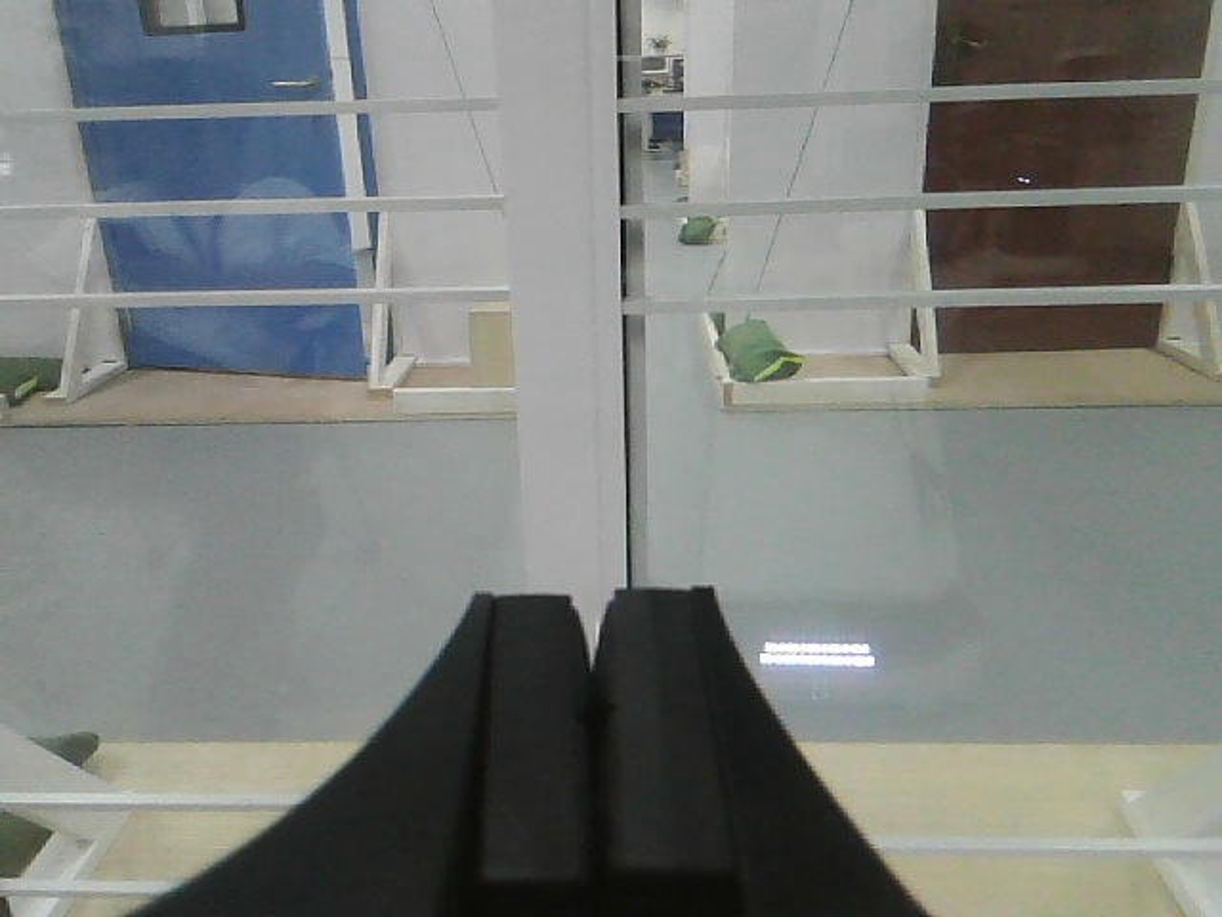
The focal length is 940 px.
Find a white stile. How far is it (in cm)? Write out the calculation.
Location: (558, 287)
Edges: (513, 313), (620, 309)
Span in pixels = √((620 − 513)² + (313 − 309)²) = 107 px
Physical span ≈ 7.4 cm
Distance from the camera = focal length × physical span ÷ span in pixels = 940 × 7.4 ÷ 107 = 65.0 cm
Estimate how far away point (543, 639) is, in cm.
10.2
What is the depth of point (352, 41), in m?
0.618
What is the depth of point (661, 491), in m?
0.705
